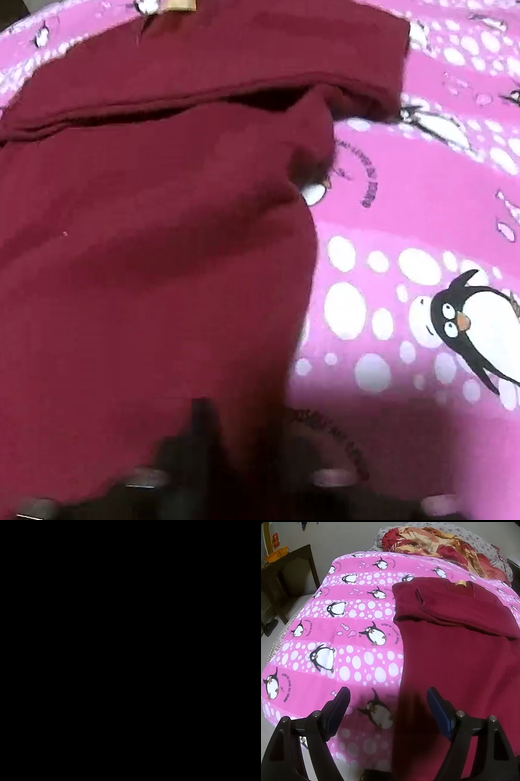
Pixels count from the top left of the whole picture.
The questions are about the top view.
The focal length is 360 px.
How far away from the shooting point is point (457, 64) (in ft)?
0.82

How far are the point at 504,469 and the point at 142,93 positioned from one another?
30.8 centimetres

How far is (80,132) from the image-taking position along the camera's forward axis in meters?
0.26

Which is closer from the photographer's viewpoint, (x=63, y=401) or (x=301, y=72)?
(x=63, y=401)

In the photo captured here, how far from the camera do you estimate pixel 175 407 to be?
4.93 inches

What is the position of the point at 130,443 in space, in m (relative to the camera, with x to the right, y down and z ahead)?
(-0.050, 0.070, 0.120)

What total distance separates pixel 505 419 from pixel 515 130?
203 mm

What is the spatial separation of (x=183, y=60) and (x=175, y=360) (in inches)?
9.89

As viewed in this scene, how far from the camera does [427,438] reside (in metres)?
0.11

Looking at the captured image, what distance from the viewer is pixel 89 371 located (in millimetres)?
139

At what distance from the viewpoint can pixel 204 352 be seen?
0.14 meters

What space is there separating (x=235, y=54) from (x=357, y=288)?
0.22 m

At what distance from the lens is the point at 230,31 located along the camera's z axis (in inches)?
11.16

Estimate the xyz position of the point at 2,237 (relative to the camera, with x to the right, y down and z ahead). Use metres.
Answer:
(-0.185, -0.023, 0.215)

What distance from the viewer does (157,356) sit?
5.46 inches

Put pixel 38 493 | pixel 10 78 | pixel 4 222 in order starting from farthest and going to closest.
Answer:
1. pixel 10 78
2. pixel 4 222
3. pixel 38 493

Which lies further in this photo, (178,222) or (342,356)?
(178,222)

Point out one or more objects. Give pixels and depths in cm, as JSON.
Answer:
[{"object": "sheet", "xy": [503, 260], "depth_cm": 14.6}, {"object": "tan label", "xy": [179, 4], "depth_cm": 30.8}]
